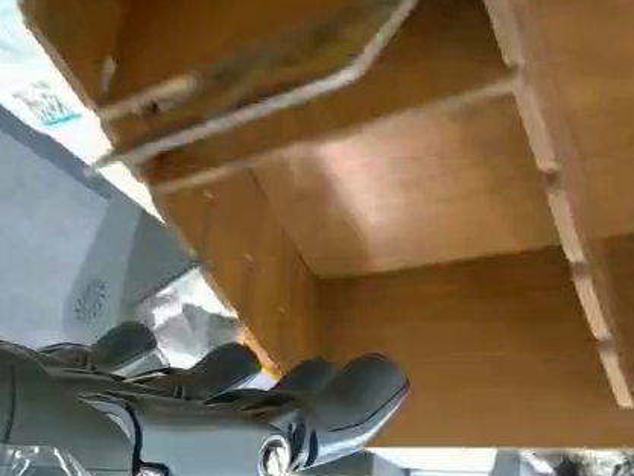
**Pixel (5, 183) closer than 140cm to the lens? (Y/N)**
N

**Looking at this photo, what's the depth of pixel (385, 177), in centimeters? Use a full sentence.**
As far as I can tell, pixel (385, 177) is 21.5cm from the camera.

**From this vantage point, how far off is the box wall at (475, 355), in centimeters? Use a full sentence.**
In this image, the depth of the box wall at (475, 355) is roughly 21.6cm.

